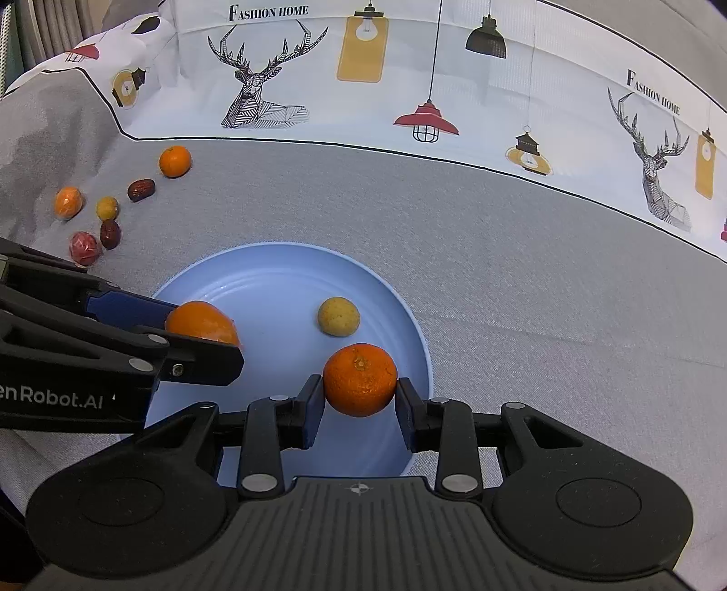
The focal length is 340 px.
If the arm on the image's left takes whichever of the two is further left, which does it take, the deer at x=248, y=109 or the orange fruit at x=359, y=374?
the deer
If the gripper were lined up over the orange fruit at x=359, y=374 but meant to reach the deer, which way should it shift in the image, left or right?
left
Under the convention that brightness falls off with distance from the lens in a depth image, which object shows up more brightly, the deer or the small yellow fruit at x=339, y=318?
the small yellow fruit
